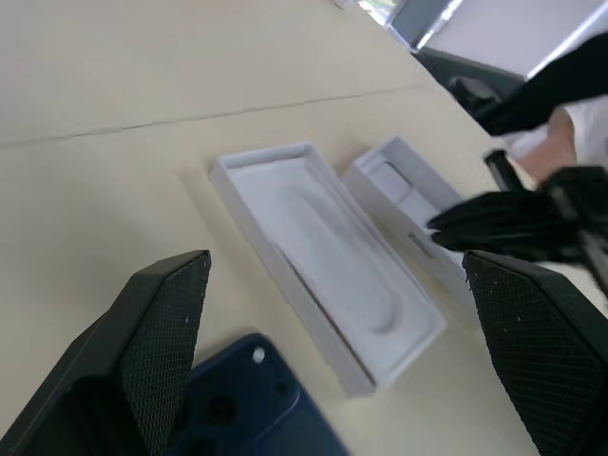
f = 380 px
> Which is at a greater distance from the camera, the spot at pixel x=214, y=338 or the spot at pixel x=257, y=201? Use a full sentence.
Seen from the camera, of the spot at pixel x=214, y=338 and the spot at pixel x=257, y=201 the further one is the spot at pixel x=257, y=201.
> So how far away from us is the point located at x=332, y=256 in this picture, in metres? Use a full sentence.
Relative to the camera, the point located at x=332, y=256 sits at a depth of 0.269 m.
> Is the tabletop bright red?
No, the tabletop is a pale cream colour.
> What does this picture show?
Two open white boxes and a dark blue phone-like object lie on a pale tabletop, with black gripper jaws at the lower edges and a blurry dark gripper-like shape on the right.
